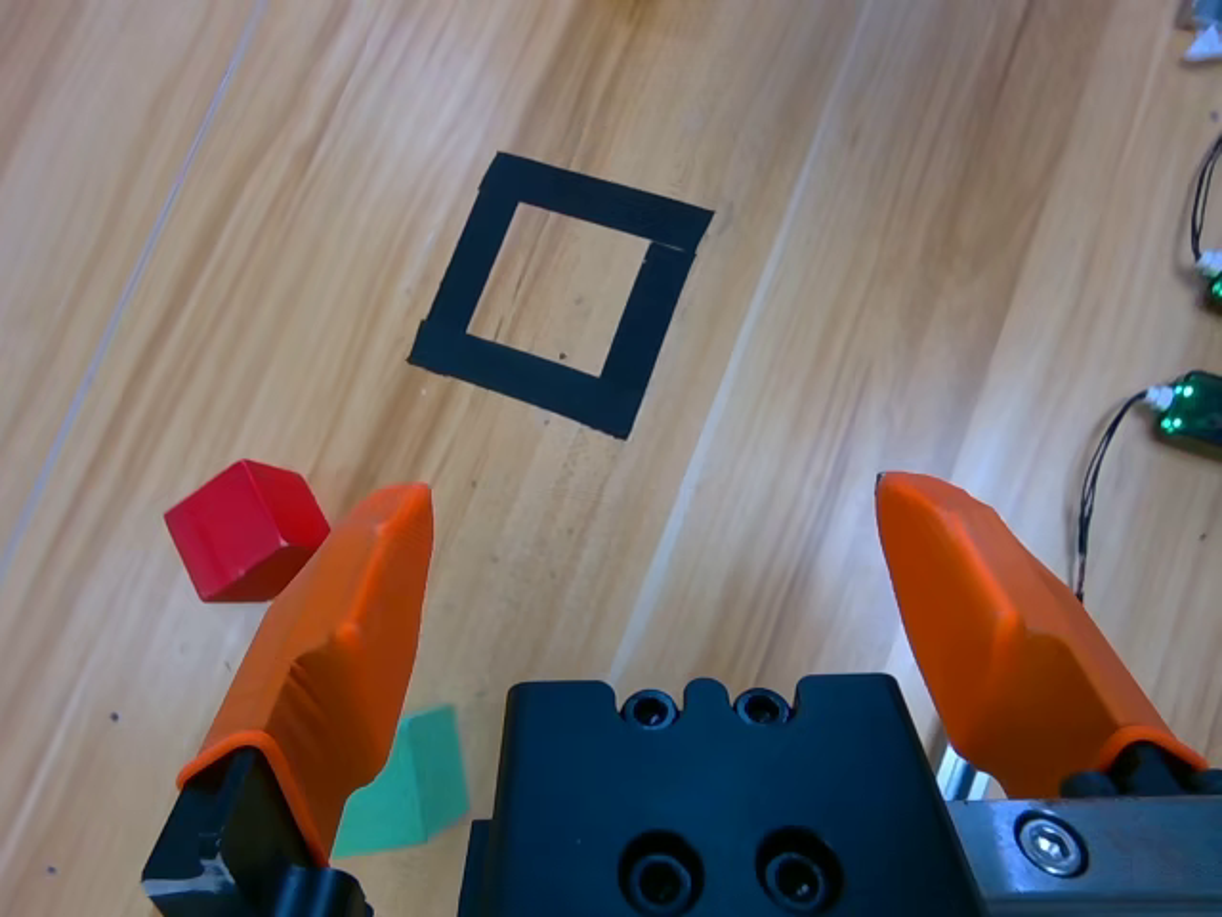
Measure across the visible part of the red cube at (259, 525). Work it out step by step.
Real size ≈ 5.6 cm
Edge pixels: (189, 576), (310, 489)
Apparent size = √((310 - 189)² + (576 - 489)²) = 149 px
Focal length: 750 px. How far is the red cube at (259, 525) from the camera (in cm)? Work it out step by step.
Distance from the camera = focal length × real size / apparent size = 750 × 5.6 / 149 = 28.2 cm
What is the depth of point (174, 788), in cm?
31.1
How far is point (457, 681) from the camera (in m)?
0.295
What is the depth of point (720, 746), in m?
0.076
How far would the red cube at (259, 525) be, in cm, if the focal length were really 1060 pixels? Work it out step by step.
Distance from the camera = focal length × real size / apparent size = 1060 × 5.6 / 149 = 39.8 cm
